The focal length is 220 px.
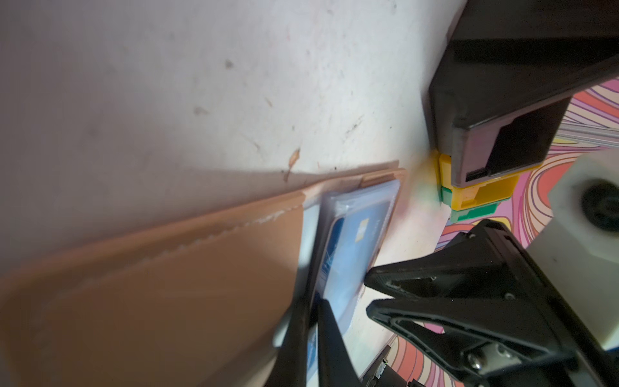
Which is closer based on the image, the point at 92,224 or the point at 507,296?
the point at 92,224

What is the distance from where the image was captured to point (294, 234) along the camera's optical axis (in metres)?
0.072

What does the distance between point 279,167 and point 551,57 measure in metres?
0.147

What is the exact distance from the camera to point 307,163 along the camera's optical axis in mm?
71

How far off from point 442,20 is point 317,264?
14.0 cm

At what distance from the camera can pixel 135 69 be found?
34mm

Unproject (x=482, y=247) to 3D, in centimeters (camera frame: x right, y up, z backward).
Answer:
(10.8, -3.4, -13.6)

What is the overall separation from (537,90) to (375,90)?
0.285ft

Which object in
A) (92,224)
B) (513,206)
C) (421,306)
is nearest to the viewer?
(92,224)

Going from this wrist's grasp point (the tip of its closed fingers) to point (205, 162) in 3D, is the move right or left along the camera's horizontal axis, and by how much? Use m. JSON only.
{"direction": "left", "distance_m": 0.023}

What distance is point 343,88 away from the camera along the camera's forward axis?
0.071 metres

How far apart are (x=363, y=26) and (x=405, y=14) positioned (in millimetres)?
30

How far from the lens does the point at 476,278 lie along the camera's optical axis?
13.6 cm

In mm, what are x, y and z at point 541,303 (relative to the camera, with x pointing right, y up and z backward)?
(119, -55, -112)

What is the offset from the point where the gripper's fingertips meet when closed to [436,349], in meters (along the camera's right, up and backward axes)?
(0.078, -0.041, -0.039)

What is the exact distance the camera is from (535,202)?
66.5 cm

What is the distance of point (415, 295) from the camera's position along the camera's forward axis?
148 mm

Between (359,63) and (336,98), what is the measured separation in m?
0.015

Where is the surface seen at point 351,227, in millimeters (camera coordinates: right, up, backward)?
(17, -15, -93)

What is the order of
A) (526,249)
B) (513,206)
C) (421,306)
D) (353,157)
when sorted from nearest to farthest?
(353,157) → (421,306) → (526,249) → (513,206)

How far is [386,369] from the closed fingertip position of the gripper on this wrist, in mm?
522

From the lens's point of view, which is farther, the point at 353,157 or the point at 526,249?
the point at 526,249

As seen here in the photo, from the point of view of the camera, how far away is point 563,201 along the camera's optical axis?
0.095 m

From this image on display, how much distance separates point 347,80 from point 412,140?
0.099 m

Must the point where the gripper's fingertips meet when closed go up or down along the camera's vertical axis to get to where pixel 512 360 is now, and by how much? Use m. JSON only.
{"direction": "down", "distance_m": 0.031}

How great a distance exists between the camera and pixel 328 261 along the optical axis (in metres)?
0.089

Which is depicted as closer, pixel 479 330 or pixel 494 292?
pixel 479 330
